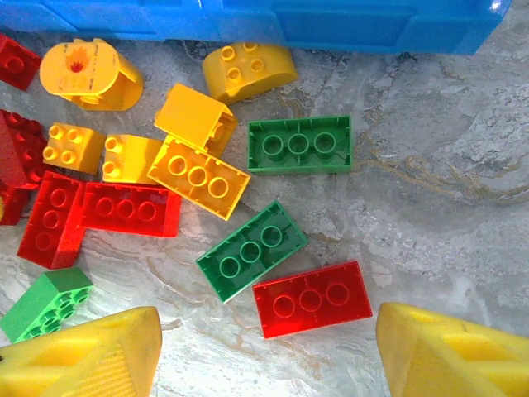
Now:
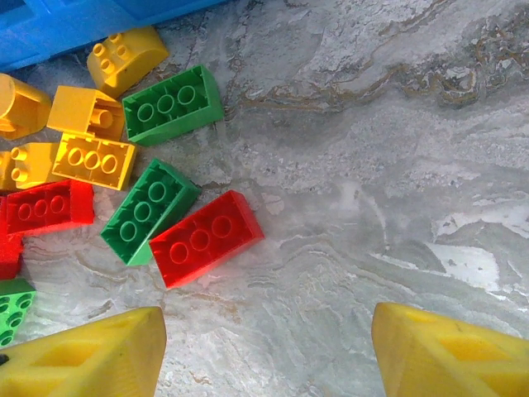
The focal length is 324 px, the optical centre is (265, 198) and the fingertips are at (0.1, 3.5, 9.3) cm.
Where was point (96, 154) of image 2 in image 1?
[203, 170]
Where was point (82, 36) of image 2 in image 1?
[214, 35]
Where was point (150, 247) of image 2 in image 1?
[253, 291]
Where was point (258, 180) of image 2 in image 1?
[370, 247]
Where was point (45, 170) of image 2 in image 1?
[138, 169]
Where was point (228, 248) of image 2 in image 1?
[340, 318]
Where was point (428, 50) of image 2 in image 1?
out of view
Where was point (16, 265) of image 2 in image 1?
[75, 254]
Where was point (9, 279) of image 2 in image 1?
[66, 267]
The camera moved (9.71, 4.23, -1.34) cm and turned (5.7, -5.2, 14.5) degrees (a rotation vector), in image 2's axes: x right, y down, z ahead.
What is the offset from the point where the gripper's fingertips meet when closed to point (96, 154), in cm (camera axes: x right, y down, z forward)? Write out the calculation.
In image 1: (203, 170)
Lens distortion: small
With the camera's turn undone = (203, 170) rotated by (-5.7, 5.2, -14.5) degrees = (232, 215)
Parallax in x = 232 - 96 = 136 px
Pixels from centre = 232 - 265 = -33 px
Depth = (focal length * move right - pixels from centre * move ahead) / parallax = (324 * 9.71 - (-33) * (-1.34)) / 136 = (3146.04 - 44.22) / 136 = 3101.82 / 136 = 22.8 cm
Right of the camera: about -12.0 cm
Down from the camera: about -3.2 cm
From the fingertips = (right, down, depth) - fingertips = (-12.0, -3.2, 22.8) - (0.1, 3.5, 9.3) = (-12.1, -6.7, 13.5) cm
Between the fingers? no
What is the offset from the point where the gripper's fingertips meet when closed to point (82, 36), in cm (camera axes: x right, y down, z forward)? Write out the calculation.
In image 1: (214, 35)
Lens distortion: small
With the camera's turn undone = (214, 35) rotated by (-5.7, 5.2, -14.5) degrees = (212, 88)
Parallax in x = 212 - 82 = 130 px
Pixels from centre = 212 - 265 = -53 px
Depth = (focal length * move right - pixels from centre * move ahead) / parallax = (324 * 9.71 - (-53) * (-1.34)) / 130 = (3146.04 - 71.02) / 130 = 3075.02 / 130 = 23.7 cm
Right of the camera: about -13.6 cm
Down from the camera: about -12.0 cm
From the fingertips = (right, down, depth) - fingertips = (-13.6, -12.0, 23.7) - (0.1, 3.5, 9.3) = (-13.7, -15.5, 14.4) cm
Between the fingers? no
